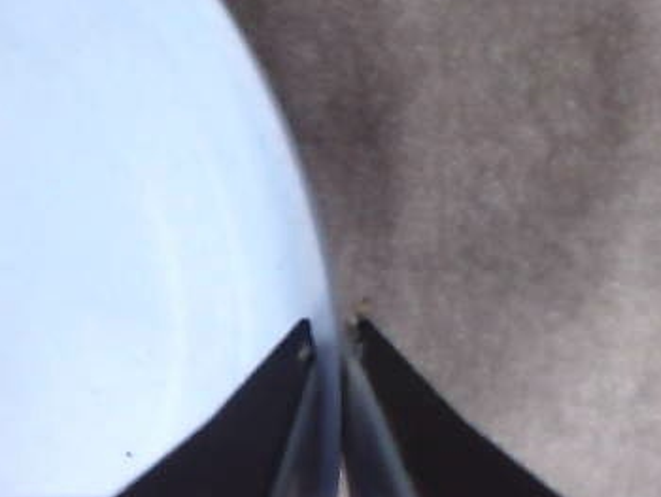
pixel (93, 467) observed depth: 7.1 in
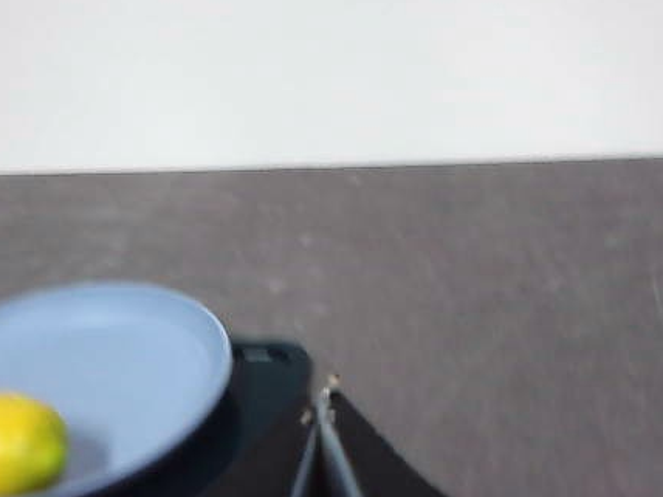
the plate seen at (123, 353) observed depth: 17.1 in
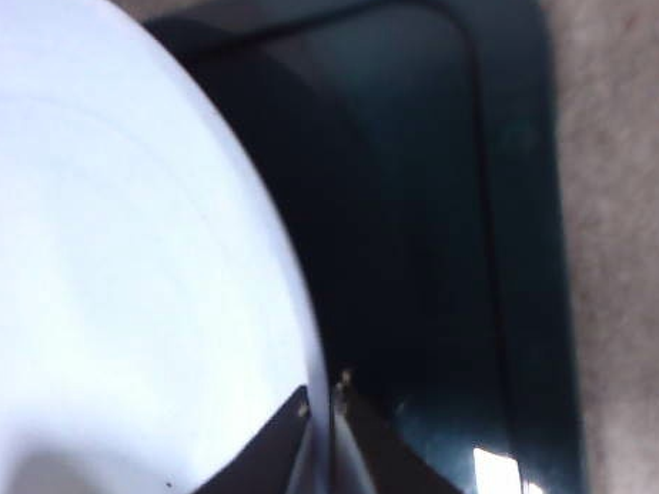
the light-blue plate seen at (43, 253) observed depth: 6.7 in
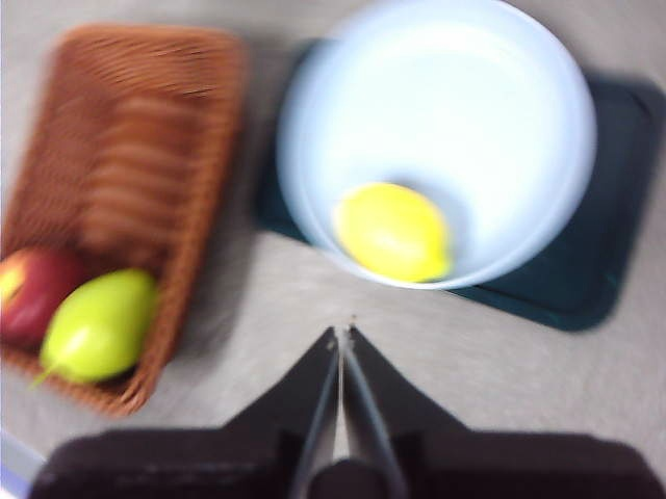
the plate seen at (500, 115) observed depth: 12.0 in
